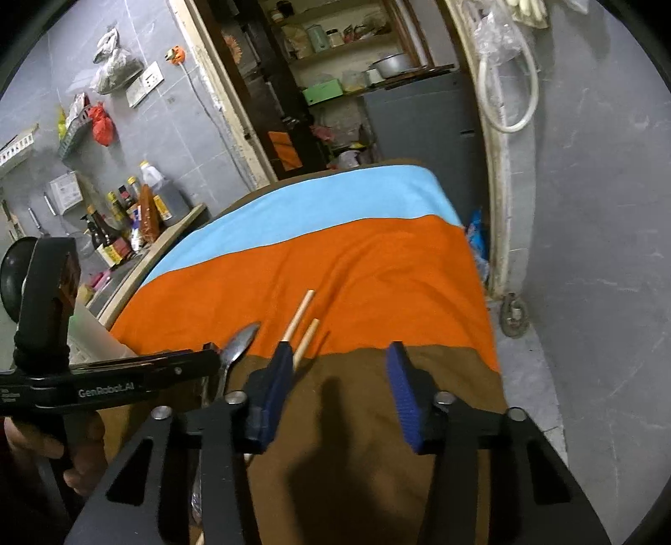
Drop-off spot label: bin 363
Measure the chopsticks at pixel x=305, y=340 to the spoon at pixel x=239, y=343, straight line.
5.7 centimetres
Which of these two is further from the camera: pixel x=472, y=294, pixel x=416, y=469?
pixel x=472, y=294
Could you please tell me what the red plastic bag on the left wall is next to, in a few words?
A small wall-mounted basket
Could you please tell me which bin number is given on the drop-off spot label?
The drop-off spot label gives bin 363.
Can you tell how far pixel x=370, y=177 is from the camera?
34.4 centimetres
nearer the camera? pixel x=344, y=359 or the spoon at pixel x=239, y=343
pixel x=344, y=359
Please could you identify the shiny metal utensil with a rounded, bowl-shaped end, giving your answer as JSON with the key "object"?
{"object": "spoon"}
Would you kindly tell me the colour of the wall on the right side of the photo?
The wall on the right is grey.
